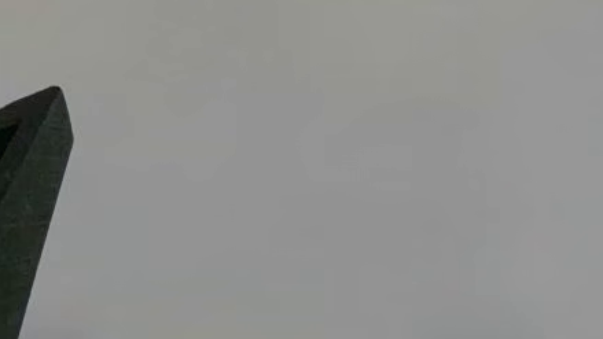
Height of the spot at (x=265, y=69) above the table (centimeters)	0
